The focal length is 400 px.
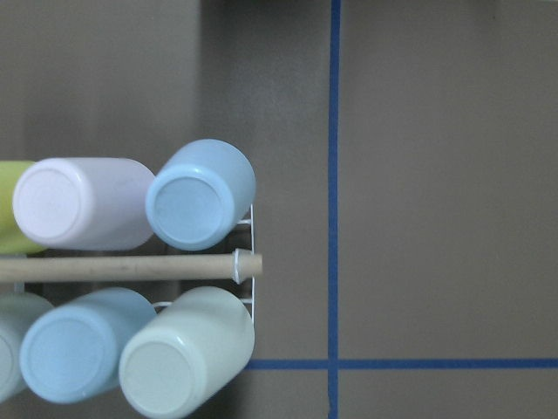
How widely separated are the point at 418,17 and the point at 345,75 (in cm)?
10.9

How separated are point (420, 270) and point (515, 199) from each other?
12.9 cm

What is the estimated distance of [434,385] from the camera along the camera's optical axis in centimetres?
40.0

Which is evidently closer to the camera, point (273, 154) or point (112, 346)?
point (112, 346)

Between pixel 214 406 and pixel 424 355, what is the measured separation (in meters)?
0.213

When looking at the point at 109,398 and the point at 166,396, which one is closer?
the point at 166,396

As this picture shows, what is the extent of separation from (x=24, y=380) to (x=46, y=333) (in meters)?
0.039

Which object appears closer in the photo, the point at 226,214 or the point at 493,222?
the point at 226,214

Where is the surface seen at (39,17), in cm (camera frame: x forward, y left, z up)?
(43.4, 26.0, 20.6)

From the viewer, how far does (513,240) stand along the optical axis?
16.56 inches

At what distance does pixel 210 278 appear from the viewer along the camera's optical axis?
0.237 m

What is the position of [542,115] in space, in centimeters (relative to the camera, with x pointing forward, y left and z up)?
(43.9, -28.7, 10.1)

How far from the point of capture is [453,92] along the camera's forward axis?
0.439 meters

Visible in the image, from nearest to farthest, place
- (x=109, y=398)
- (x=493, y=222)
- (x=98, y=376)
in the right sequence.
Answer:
(x=98, y=376) → (x=109, y=398) → (x=493, y=222)

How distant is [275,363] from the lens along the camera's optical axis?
0.397 m

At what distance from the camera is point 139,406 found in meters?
0.241

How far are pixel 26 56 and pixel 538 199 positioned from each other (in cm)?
56.5

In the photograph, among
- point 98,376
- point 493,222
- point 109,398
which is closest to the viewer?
point 98,376

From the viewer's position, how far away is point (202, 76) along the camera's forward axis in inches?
17.00

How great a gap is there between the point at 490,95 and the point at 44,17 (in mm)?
492

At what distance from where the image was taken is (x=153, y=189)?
25.2 cm

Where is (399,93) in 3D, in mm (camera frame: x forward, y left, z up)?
(437, -130, 124)

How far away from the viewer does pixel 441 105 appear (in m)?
0.437
